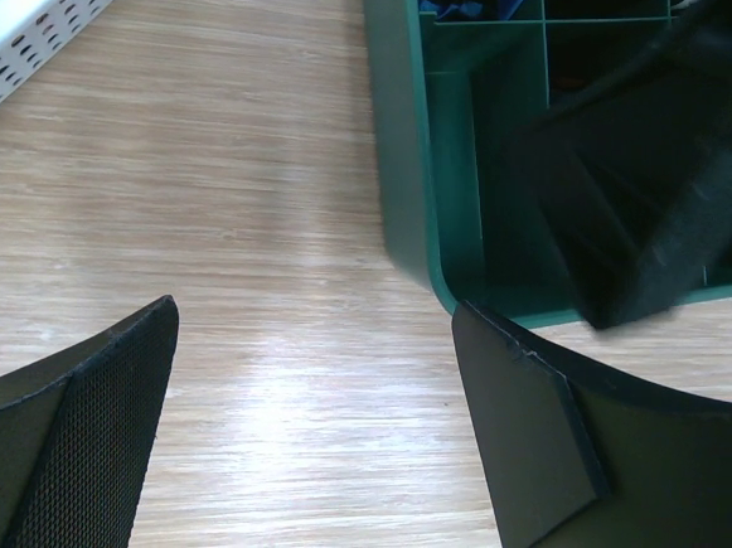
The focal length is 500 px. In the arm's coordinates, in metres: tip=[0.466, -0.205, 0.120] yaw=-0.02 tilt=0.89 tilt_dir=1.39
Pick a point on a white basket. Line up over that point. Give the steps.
White basket: pixel (28, 24)
Going straight down, the gripper lands at: (282, 283)
Gap right in the picture ≈ -0.085 m
Gap up in the picture ≈ 0.085 m
Picture right, in the arm's axes = (cos(yaw), sin(yaw)) = (cos(-0.02), sin(-0.02)) = (1.000, -0.020)
Picture up, in the arm's axes = (-sin(yaw), cos(yaw)) = (0.020, 1.000)
Move = gap right × picture right + gap up × picture up = -0.085 × (1.000, -0.020) + 0.085 × (0.020, 1.000) = (-0.083, 0.087) m
New position = tip + move = (0.466, -0.205) + (-0.083, 0.087) = (0.383, -0.118) m
Length of the move = √((-0.083)² + 0.087²) = 0.120 m
Lined up before moving (within 0.02 m)? 0.120 ≥ 0.02, so no
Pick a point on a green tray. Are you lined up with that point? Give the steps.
Green tray: pixel (456, 87)
Going straight down, the gripper lands at: (282, 283)
Gap right in the picture ≈ 0.090 m
Gap up in the picture ≈ 0.102 m
Picture right, in the arm's axes = (cos(yaw), sin(yaw)) = (cos(-0.02), sin(-0.02)) = (1.000, -0.020)
Picture up, in the arm's axes = (-sin(yaw), cos(yaw)) = (0.020, 1.000)
Move = gap right × picture right + gap up × picture up = 0.090 × (1.000, -0.020) + 0.102 × (0.020, 1.000) = (0.092, 0.100) m
New position = tip + move = (0.466, -0.205) + (0.092, 0.100) = (0.558, -0.105) m
Length of the move = √(0.092² + 0.100²) = 0.136 m
Lined up (within 0.02 m)? 0.136 ≥ 0.02, so no
